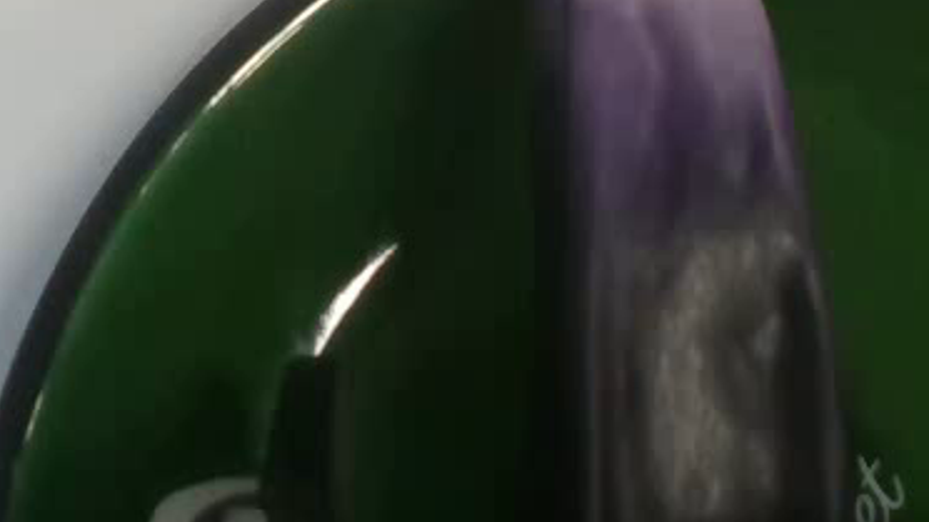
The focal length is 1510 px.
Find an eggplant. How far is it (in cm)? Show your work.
Location: (702, 493)
Opposite edges: (539, 190), (803, 178)
Apparent size = sqrt((803 - 539)^2 + (190 - 178)^2) = 264 px
Real size: about 3.3 cm
Depth = focal length * real size / apparent size = 1510 * 3.3 / 264 = 18.9 cm
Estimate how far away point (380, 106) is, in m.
0.222
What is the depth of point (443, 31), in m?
0.222
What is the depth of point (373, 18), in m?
0.217
